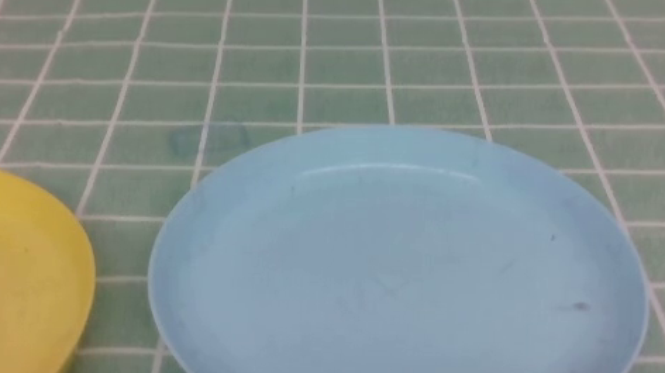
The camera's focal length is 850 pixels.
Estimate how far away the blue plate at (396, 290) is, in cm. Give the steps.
Actual span ≈ 18.7 cm
Edge pixels: (148, 265), (647, 326)
Apparent span = √((647 − 148)² + (326 − 265)²) = 503 px
Depth = focal length × actual span / apparent span = 850 × 18.7 / 503 = 31.6 cm
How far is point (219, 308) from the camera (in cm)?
33.3
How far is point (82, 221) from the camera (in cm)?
37.5
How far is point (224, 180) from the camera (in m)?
0.376
